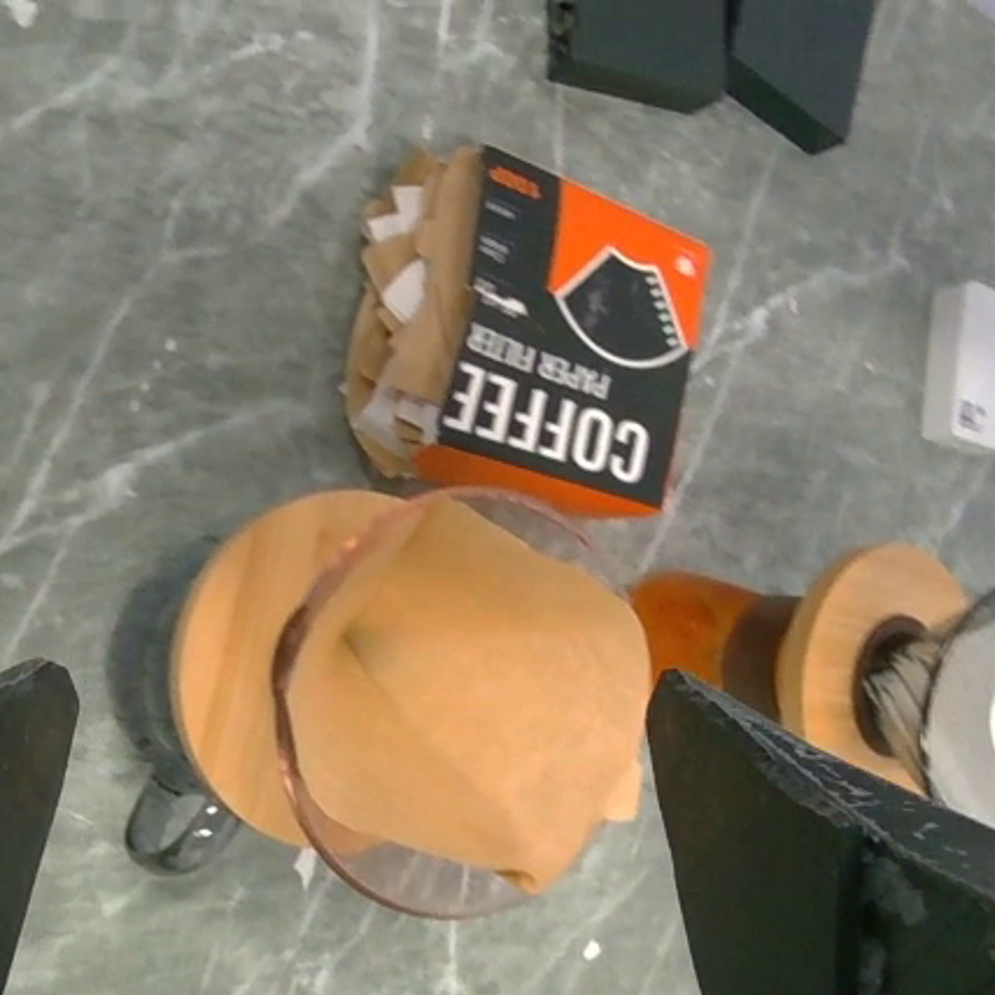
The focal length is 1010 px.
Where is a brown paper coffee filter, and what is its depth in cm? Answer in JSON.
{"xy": [499, 716], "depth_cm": 29.7}
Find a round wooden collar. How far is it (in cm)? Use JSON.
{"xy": [252, 583], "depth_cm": 31.8}
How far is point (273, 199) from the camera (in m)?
0.435
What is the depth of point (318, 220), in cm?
44.5
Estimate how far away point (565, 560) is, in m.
0.275
